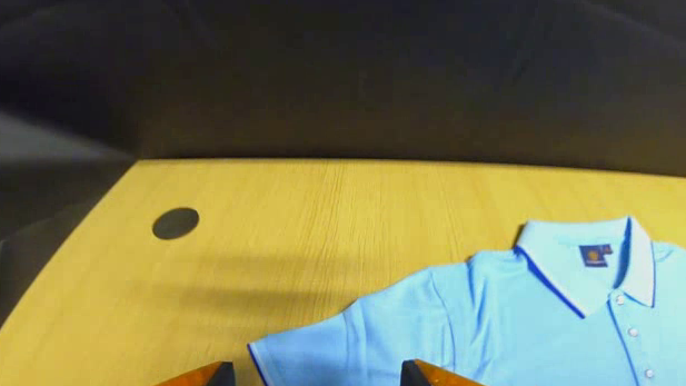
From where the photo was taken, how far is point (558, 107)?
1.042ft

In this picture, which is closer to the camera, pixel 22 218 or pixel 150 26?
pixel 150 26

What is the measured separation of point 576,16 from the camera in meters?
0.228

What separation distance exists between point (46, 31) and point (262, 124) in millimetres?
270

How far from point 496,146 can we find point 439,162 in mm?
73

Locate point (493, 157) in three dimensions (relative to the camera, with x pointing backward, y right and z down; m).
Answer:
(-0.389, 0.176, -0.048)

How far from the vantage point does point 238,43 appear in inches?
10.92

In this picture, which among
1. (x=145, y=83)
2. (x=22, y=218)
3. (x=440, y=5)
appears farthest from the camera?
(x=22, y=218)

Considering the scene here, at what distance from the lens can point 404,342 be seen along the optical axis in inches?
8.98

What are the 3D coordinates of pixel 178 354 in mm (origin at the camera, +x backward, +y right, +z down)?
(-215, -119, 134)

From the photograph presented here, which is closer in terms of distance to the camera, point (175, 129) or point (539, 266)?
point (539, 266)

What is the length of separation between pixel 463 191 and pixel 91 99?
429 mm

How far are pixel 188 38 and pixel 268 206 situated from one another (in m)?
0.203

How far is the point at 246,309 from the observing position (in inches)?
9.99

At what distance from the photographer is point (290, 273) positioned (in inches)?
11.27

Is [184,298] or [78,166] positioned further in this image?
[78,166]

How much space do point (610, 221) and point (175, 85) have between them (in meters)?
0.496

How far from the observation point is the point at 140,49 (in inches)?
10.59

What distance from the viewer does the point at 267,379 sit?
7.93 inches

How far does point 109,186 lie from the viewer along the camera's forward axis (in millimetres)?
418

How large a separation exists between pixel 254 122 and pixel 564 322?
1.185 feet

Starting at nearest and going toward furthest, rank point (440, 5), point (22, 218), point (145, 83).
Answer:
point (440, 5) → point (145, 83) → point (22, 218)

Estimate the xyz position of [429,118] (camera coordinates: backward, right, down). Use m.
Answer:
(-0.348, 0.089, -0.086)
